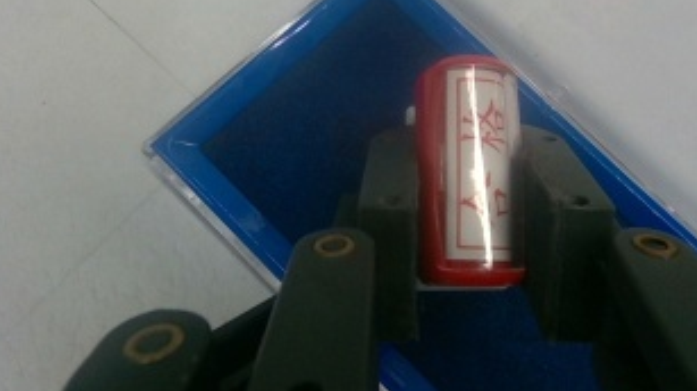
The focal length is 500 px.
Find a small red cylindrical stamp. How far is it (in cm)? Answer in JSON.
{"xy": [468, 107], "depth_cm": 9.5}
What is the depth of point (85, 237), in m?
0.131
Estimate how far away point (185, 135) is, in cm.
12.4
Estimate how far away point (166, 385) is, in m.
0.051
